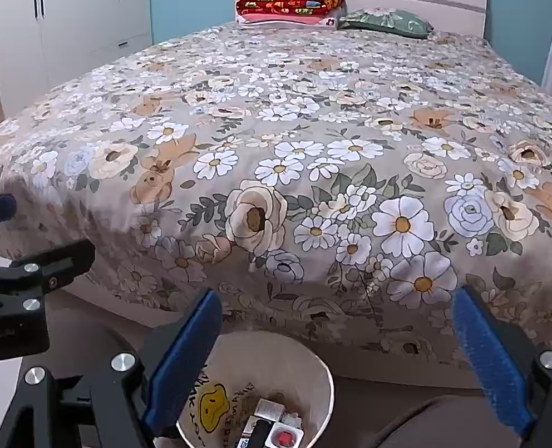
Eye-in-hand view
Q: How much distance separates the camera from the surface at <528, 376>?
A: Looks like 3 in.
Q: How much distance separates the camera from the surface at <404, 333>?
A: Looks like 17 in.
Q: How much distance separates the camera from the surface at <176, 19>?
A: Looks like 96 in.
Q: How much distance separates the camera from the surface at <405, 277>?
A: Looks like 15 in.
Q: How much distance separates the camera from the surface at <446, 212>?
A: Looks like 15 in.
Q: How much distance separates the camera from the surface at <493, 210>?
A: Looks like 15 in.
